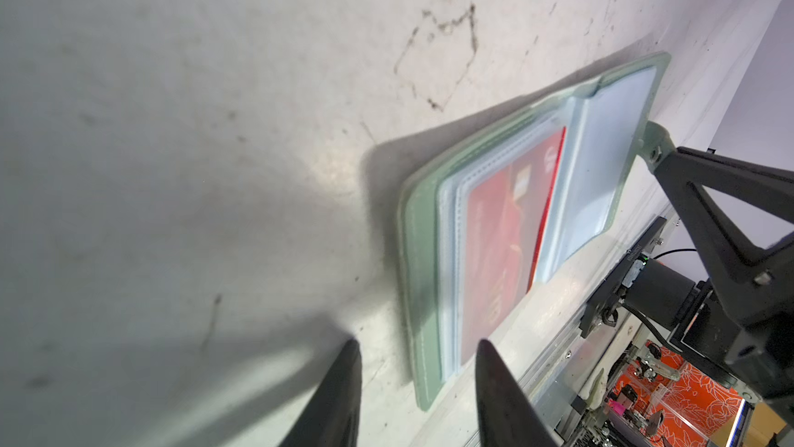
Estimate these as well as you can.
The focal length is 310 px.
can u tell if the red VIP credit card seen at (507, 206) is left or right of gripper Answer: right
How far into the scene is the red VIP credit card, counting from the camera? Answer: 10.8 cm
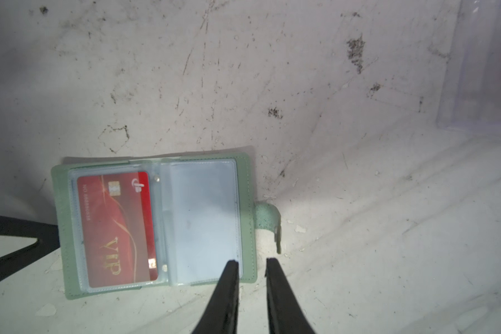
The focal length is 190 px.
can u tell if the red VIP card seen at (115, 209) is left or right of gripper Answer: left
How far into the scene is the red VIP card, counting from the camera? Answer: 15.7 cm
